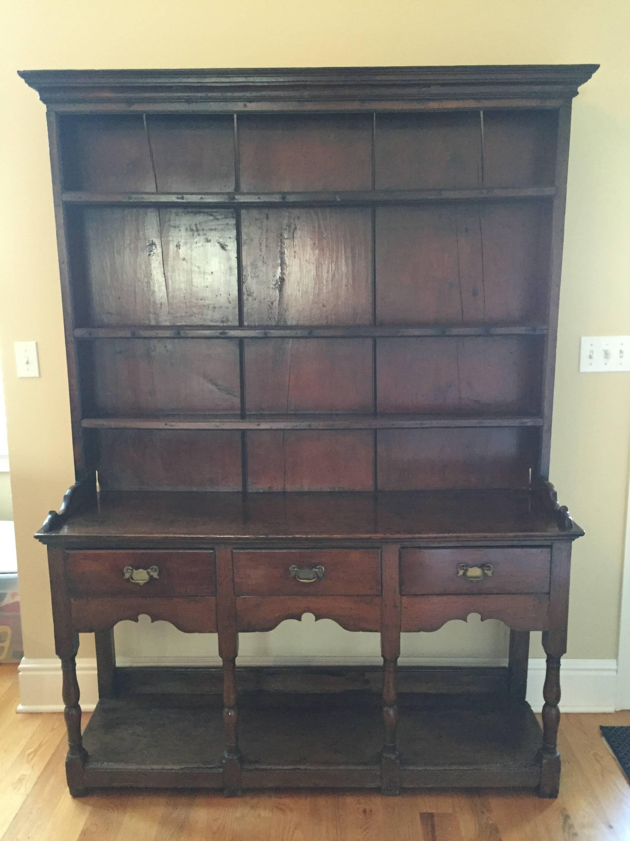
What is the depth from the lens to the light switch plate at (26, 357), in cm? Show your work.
Edges: (25, 341), (28, 377)
True size across the line of sight ≈ 12.2 cm
Size in pixels = √((28 − 25)² + (377 − 341)²) = 36 px
Focal length ≈ 600 px
Distance from the camera = focal length × true size ÷ size in pixels = 600 × 12.2 ÷ 36 = 203.3 cm
